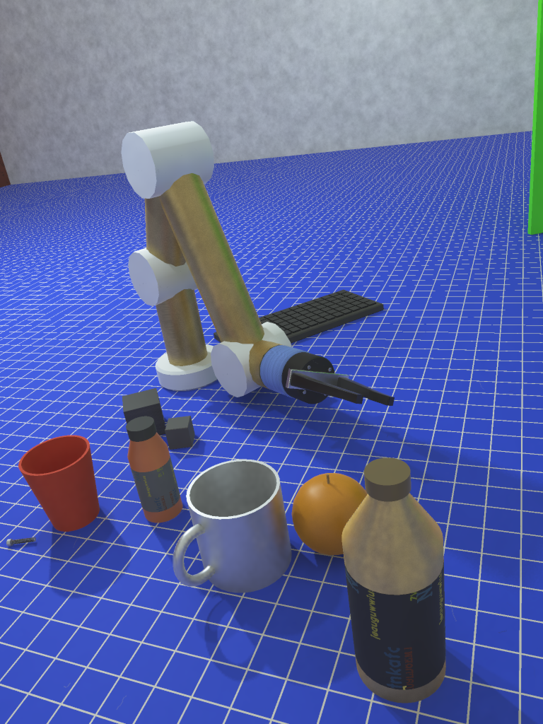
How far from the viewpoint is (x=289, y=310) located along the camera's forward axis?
1155 millimetres

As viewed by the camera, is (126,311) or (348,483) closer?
(348,483)

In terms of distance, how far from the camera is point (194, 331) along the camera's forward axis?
0.930 meters

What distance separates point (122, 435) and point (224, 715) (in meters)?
0.463

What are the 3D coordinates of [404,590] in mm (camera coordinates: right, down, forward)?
(87, 149, 385)

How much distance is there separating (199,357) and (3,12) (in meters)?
4.016

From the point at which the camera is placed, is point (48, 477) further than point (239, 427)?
No

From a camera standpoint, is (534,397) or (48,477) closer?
(48,477)

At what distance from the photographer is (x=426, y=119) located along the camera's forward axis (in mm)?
3239

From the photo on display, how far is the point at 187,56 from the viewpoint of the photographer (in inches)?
139.66

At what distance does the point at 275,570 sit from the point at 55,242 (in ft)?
6.348

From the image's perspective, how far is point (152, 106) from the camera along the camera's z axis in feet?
12.360

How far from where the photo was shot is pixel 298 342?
105.0 centimetres

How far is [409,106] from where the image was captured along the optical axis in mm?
3241

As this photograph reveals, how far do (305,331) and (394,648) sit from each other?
2.281 feet

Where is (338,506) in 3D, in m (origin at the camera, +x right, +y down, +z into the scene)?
(0.061, 0.132, 0.541)

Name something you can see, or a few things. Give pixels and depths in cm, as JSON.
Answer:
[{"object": "bottle", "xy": [153, 471], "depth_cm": 62.9}, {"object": "cube", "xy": [179, 432], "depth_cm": 77.9}]

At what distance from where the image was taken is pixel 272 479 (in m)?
0.573
